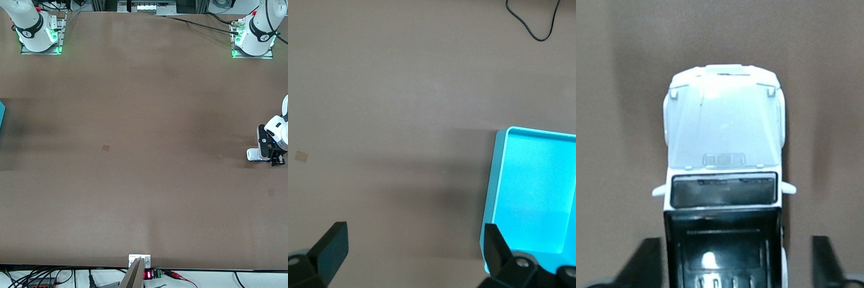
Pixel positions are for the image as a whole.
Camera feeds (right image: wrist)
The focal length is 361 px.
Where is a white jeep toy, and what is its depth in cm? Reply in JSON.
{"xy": [724, 169], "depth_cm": 14.1}
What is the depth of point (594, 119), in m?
0.169
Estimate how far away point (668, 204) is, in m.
0.130
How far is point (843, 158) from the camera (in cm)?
17.8
